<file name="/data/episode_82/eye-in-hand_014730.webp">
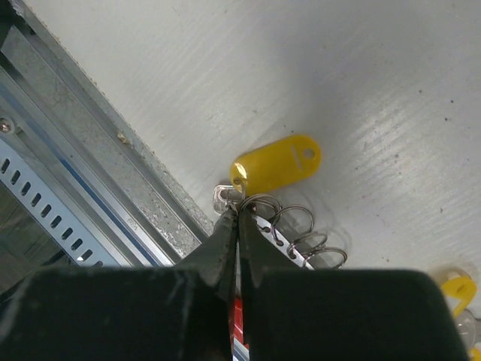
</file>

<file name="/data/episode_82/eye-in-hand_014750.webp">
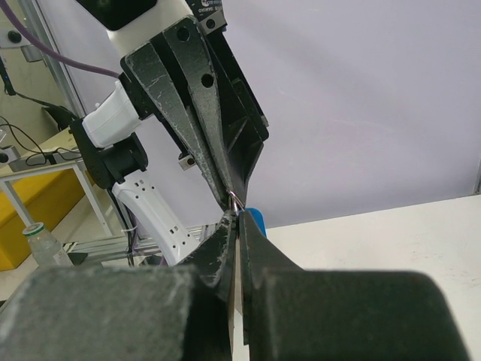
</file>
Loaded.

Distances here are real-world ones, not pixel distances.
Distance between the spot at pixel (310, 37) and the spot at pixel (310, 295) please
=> roughly 27.9 inches
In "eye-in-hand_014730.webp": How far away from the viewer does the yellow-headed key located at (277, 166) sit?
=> roughly 5.8 inches
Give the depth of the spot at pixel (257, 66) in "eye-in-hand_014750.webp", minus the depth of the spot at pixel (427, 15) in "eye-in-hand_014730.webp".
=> 21.9 inches
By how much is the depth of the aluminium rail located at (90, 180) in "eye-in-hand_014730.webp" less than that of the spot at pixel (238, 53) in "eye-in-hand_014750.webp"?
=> 18.2 inches
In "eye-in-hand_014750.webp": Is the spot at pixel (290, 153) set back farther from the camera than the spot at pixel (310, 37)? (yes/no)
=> yes
